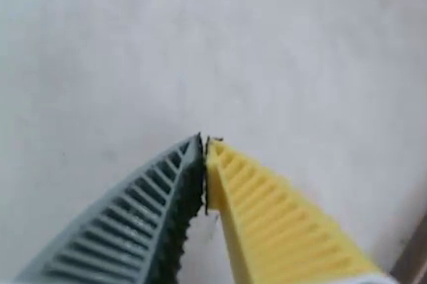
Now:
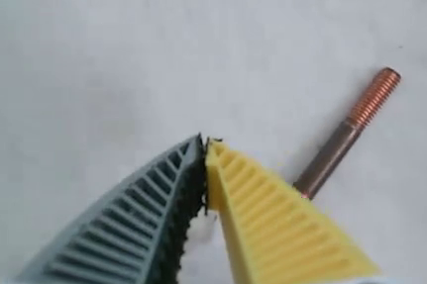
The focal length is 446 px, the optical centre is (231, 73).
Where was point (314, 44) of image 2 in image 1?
[381, 95]
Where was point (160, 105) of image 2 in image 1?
hidden
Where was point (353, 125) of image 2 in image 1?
out of view
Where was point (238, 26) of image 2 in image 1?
[278, 79]
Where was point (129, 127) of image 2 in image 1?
hidden
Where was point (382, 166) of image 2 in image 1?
out of view
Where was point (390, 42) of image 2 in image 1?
out of view
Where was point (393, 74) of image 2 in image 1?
out of view
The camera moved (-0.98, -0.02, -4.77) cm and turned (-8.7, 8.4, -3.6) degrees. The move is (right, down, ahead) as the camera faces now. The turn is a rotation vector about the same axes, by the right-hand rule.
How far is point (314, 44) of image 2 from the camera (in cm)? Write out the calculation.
Same point in image 1: (381, 95)
Lens distortion: small
Corrected for the turn = (381, 95) rotated by (8.7, -8.4, 3.6) degrees = (312, 35)
Disparity in y = 35 − 44 = -9 px, too small to triangulate
Depth ≈ 21.0 cm
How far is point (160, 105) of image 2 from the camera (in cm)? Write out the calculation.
Same point in image 1: hidden, so can't triangulate
Depth ≈ 21.7 cm
